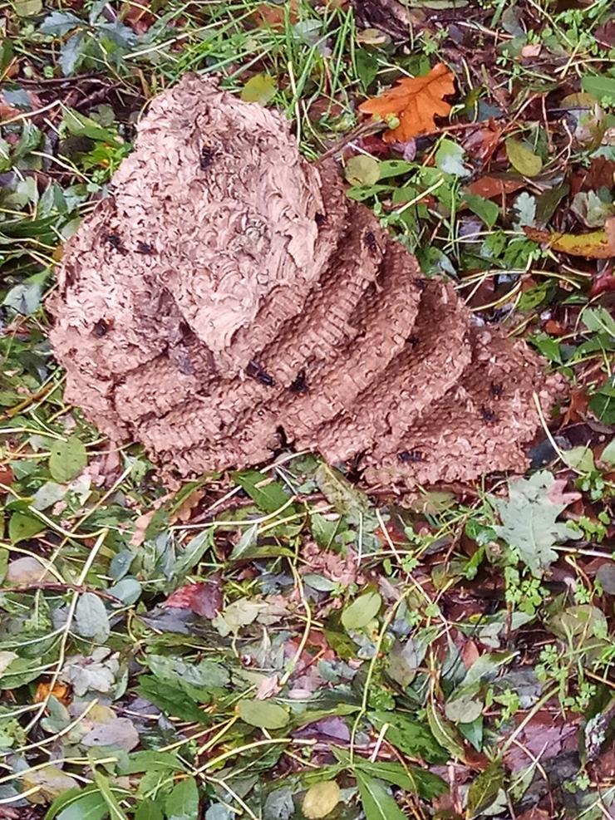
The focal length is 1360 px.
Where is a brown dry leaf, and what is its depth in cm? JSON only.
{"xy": [414, 103], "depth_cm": 105.8}
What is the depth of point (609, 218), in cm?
96.5
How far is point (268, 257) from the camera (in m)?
0.790
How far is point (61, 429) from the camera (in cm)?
97.6
